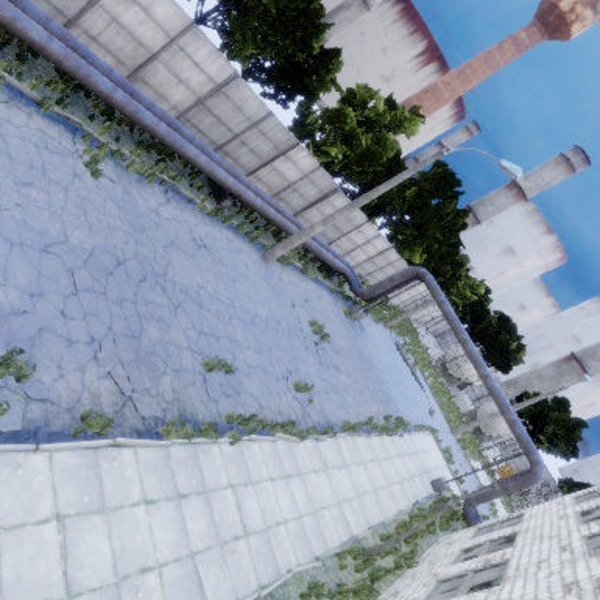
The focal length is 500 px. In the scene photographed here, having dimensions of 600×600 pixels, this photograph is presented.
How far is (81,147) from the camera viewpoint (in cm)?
1265

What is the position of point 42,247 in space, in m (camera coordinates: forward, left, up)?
(9.62, 5.32, 1.09)

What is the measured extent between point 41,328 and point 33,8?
871 cm

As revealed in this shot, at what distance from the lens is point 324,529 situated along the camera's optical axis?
49.9 feet

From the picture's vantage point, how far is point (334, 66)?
23.7 meters

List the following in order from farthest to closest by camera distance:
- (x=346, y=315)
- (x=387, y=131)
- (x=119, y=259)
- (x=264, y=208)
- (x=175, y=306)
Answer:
(x=387, y=131), (x=346, y=315), (x=264, y=208), (x=175, y=306), (x=119, y=259)

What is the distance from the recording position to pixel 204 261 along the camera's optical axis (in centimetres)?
1654

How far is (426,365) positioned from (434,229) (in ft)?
48.3

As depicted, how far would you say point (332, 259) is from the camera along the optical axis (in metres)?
29.9

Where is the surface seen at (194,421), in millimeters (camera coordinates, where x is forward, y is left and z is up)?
(11756, 2512, -2758)

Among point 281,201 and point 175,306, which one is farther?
point 281,201

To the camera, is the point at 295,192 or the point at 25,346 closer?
the point at 25,346

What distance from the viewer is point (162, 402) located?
1099 centimetres

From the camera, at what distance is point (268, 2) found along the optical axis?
1682 cm

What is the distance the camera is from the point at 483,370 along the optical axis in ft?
94.1

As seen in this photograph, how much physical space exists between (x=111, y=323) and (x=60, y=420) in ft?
9.17

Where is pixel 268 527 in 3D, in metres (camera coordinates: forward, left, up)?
(12.60, 0.84, -5.29)

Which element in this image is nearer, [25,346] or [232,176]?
[25,346]

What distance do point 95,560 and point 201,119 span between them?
16505 millimetres

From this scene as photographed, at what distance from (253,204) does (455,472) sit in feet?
76.2

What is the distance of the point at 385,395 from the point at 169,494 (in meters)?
21.3

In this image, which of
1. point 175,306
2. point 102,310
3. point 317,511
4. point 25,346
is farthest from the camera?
point 317,511

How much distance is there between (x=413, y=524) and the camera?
21498 millimetres
